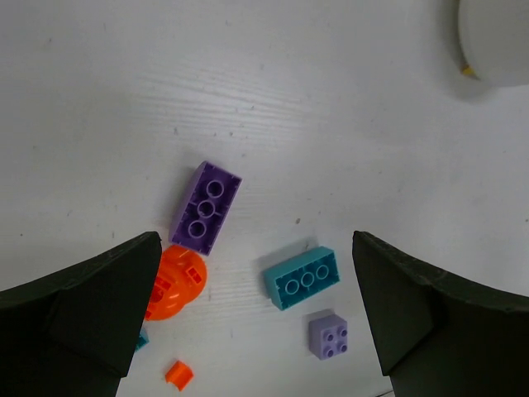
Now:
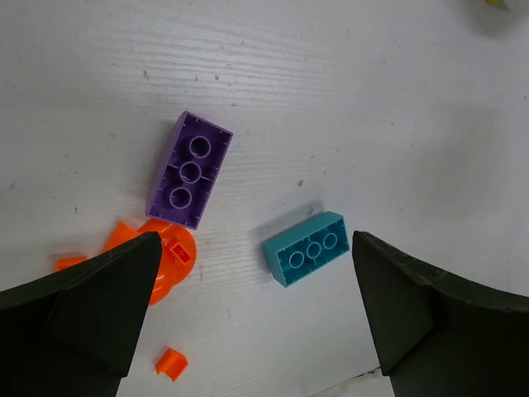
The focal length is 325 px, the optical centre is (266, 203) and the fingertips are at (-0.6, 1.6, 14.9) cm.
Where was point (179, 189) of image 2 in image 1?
[196, 222]
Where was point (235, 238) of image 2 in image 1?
[241, 266]
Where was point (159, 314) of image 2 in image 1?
[171, 329]
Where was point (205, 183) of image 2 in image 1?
[217, 218]
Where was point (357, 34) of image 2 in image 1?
[348, 99]
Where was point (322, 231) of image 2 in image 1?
[315, 263]
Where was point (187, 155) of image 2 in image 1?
[204, 195]
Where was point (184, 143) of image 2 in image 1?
[203, 185]
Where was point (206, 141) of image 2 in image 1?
[220, 185]
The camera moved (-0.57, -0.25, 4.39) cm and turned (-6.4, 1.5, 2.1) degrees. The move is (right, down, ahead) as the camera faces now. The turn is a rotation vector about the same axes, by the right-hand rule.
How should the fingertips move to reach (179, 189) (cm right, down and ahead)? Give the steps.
Same point in image 1: (196, 222)
Lens distortion: small
Without the rotation = (196, 222) rotated by (6.4, -1.5, -2.1) degrees = (187, 188)
Disparity in x = 187 − 179 = 8 px, too small to triangulate
Depth by eye ≈ 19.2 cm
Right of the camera = (x − centre x) × depth / focal length = (179 − 266) × 19.2 / 325 = -5.1 cm
Down from the camera = (y − centre y) × depth / focal length = (189 − 203) × 19.2 / 325 = -0.8 cm
From the fingertips = (right, down, depth) − fingertips = (-5.1, -0.8, 19.2) − (-0.6, 1.6, 14.9) = (-4.5, -2.4, 4.3) cm
Would closing now pinch that exact spot? no
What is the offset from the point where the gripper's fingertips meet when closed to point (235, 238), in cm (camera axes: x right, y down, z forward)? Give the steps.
Same point in image 1: (241, 266)
Lens distortion: small
Without the rotation = (241, 266) rotated by (6.4, -1.5, -2.1) degrees = (235, 230)
Disparity in y = 230 − 238 = -8 px, too small to triangulate
Depth by eye ≈ 23.6 cm
Right of the camera = (x − centre x) × depth / focal length = (235 − 266) × 23.6 / 325 = -2.3 cm
Down from the camera = (y − centre y) × depth / focal length = (238 − 203) × 23.6 / 325 = 2.5 cm
From the fingertips = (right, down, depth) − fingertips = (-2.3, 2.5, 23.6) − (-0.6, 1.6, 14.9) = (-1.7, 0.9, 8.7) cm
Would closing now pinch that exact spot? no
